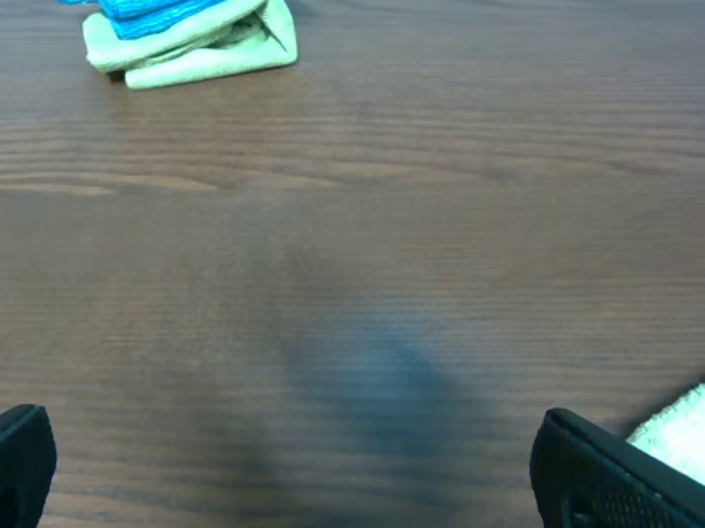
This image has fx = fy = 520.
Please check if the fingers are aligned to the green terry cloth at (235, 39) within 3 centimeters. -> No
From this vantage point, how far off is the green terry cloth at (235, 39), in cm? -> 39.0 centimeters
